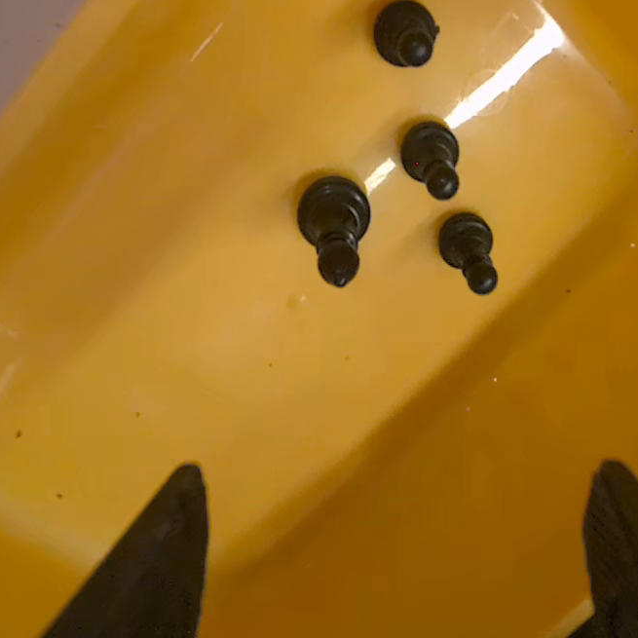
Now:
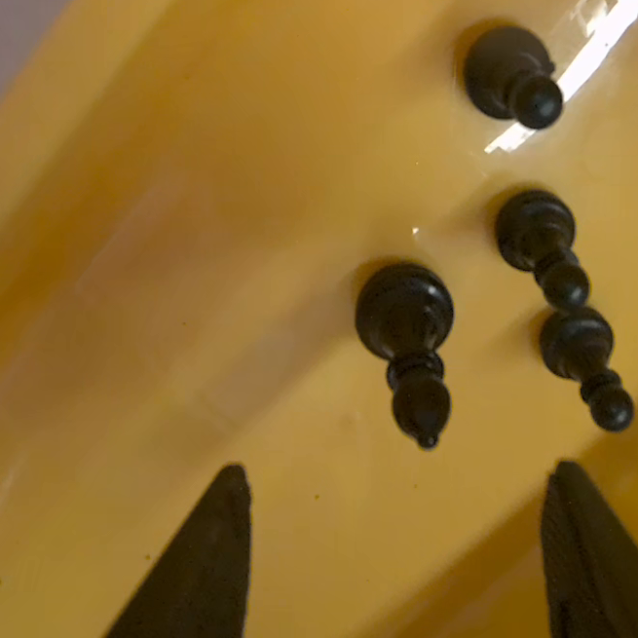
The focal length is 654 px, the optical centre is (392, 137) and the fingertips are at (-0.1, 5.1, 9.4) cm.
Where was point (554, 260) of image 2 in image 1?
[435, 164]
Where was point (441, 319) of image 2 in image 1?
[361, 216]
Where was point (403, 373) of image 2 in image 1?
[327, 242]
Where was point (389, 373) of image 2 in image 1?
[317, 247]
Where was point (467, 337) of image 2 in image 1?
[382, 236]
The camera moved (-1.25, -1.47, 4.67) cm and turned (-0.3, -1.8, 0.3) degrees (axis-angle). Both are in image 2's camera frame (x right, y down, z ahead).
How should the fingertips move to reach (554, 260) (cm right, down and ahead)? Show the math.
In image 1: (435, 164)
Lens distortion: small
Without the rotation = (435, 164) rotated by (0.3, 1.8, -0.3) degrees = (456, 160)
Shift in y = 160 - 260 = -100 px
Pixels from centre = 160 - 137 = 23 px
Depth = (focal length * move down - pixels from centre * move ahead) / shift = (654 * (-1.47) - 23 * 4.67) / (-100) = (-961.38 - 107.41) / (-100) = -1068.79 / (-100) = 10.7 cm
Right of the camera = (x - centre x) * depth / focal length = (554 - 392) * 10.7 / 654 = 2.7 cm
Down from the camera = (y - centre y) * depth / focal length = (260 - 137) * 10.7 / 654 = 2.0 cm
From the fingertips = (right, down, depth) - fingertips = (2.7, 2.0, 10.7) - (-0.1, 5.1, 9.4) = (2.8, -3.1, 1.3) cm
Would closing now pinch that exact spot? no
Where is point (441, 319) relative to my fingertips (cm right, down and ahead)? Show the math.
In image 1: (361, 216)
Lens distortion: small
Without the rotation = (361, 216) rotated by (0.3, 1.8, -0.3) degrees = (382, 213)
Shift in y = 213 - 319 = -106 px
Pixels from centre = 213 - 137 = 76 px
Depth = (focal length * move down - pixels from centre * move ahead) / shift = (654 * (-1.47) - 76 * 4.67) / (-106) = (-961.38 - 354.92) / (-106) = -1316.3 / (-106) = 12.4 cm
Right of the camera ~ 0.9 cm
Down from the camera ~ 3.2 cm
From the fingertips = (right, down, depth) - fingertips = (0.9, 3.2, 12.4) - (-0.1, 5.1, 9.4) = (1.0, -1.9, 3.0) cm
Would closing now pinch that exact spot? no
